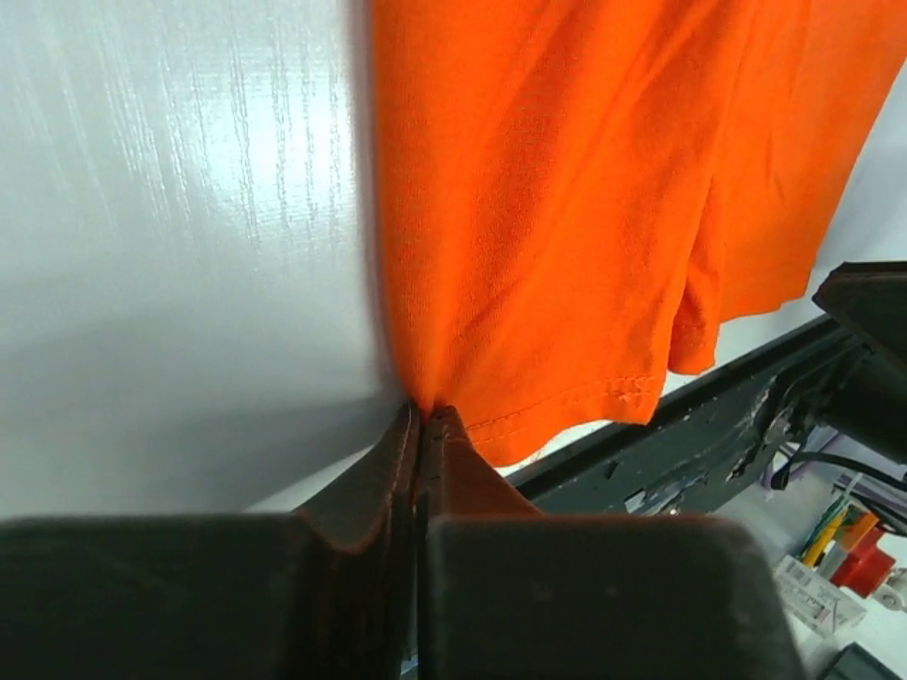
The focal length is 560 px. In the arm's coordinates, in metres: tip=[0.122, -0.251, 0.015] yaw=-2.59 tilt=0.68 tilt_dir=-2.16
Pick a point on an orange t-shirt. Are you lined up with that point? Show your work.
Orange t-shirt: pixel (612, 176)
Going straight down, the gripper lands at: (426, 409)
Gap right in the picture ~ 0.057 m
Gap up in the picture ~ 0.056 m
Picture right, in the arm's axes = (cos(yaw), sin(yaw)) = (cos(-2.59), sin(-2.59)) = (-0.852, -0.524)
Picture up, in the arm's axes = (-sin(yaw), cos(yaw)) = (0.524, -0.852)
Move = gap right * picture right + gap up * picture up = 0.057 * (-0.852, -0.524) + 0.056 * (0.524, -0.852) = (-0.019, -0.078) m
Goal = tip + move = (0.122, -0.251) + (-0.019, -0.078) = (0.103, -0.329) m
Distance to move = sqrt((-0.019)**2 + (-0.078)**2) = 0.080 m
Lined up (within 0.02 m)? 0.080 >= 0.02, so no
